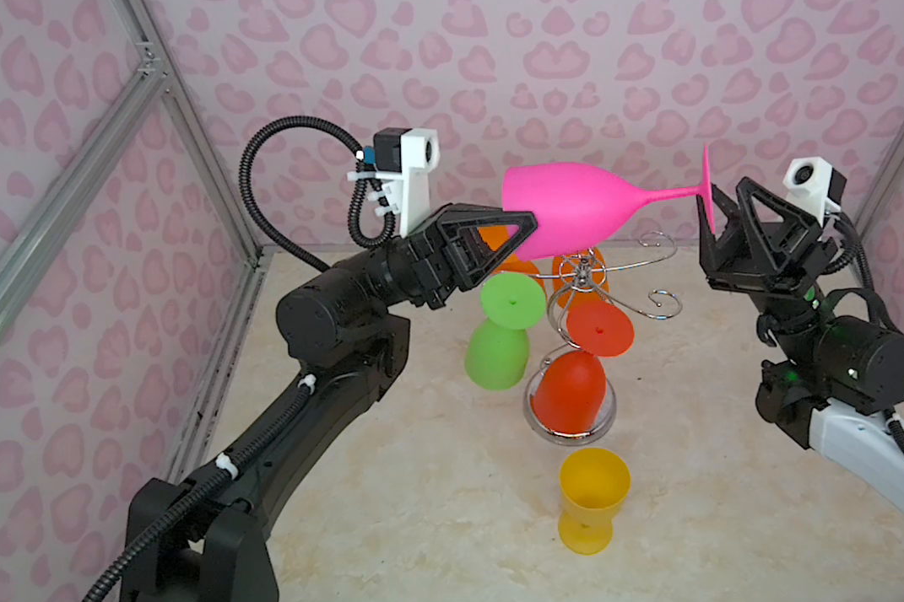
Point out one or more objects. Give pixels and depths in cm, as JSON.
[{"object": "yellow plastic wine glass", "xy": [593, 483], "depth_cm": 82.2}, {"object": "green plastic wine glass", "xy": [511, 303], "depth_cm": 71.3}]
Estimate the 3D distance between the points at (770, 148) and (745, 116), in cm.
8.6
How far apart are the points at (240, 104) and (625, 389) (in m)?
0.778
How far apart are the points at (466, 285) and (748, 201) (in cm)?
24.2
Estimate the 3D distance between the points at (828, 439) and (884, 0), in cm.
69.7
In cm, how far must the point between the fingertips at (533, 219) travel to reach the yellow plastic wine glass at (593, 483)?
43.7
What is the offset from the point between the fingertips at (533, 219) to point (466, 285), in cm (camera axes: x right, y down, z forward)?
-5.7, 5.4, 1.9
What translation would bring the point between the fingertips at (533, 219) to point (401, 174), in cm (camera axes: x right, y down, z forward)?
-10.7, -3.6, -0.8
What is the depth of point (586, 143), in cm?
109.2
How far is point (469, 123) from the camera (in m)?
1.062
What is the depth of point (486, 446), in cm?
96.7
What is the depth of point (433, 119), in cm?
105.4
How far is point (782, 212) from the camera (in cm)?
52.4
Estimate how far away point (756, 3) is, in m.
0.918
